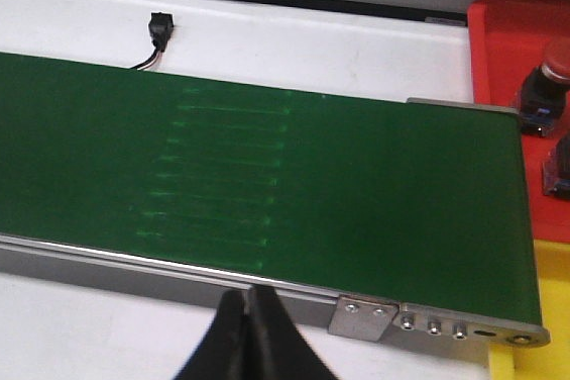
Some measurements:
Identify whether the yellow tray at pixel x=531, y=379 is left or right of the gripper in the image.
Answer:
right
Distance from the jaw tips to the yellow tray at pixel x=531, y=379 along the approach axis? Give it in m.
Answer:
0.155 metres
